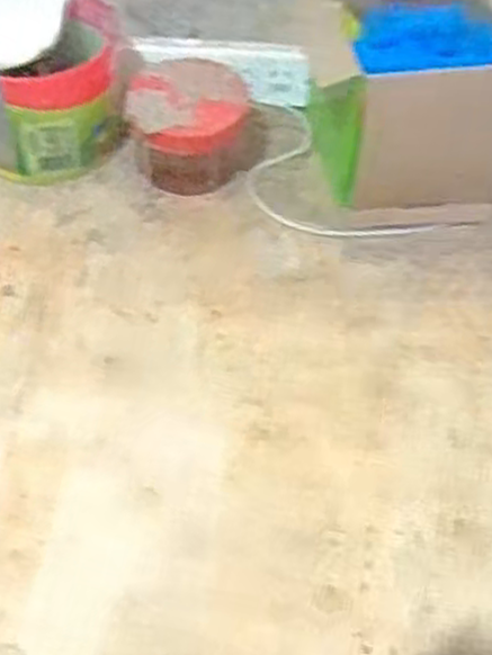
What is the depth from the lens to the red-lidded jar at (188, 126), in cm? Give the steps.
Opposite edges: (189, 58), (189, 195)
True size parallel to the image plane ~ 12.2 cm
Size in the image = 195 - 58 = 137 px
Focal length ~ 870 px
Depth = focal length * true size / size in the image = 870 * 12.2 / 137 = 77.5 cm
